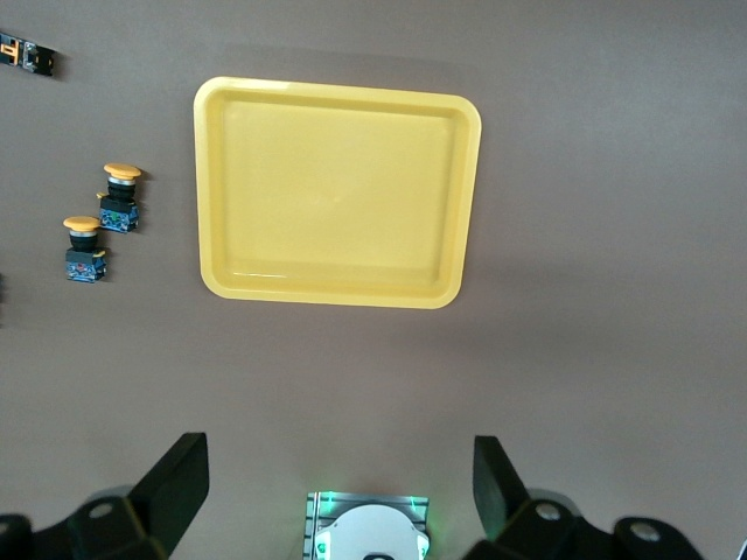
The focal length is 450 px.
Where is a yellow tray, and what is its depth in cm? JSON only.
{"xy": [339, 193], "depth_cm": 57.2}
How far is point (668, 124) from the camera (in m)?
0.561
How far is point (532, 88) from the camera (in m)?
0.543
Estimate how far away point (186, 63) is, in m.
0.520
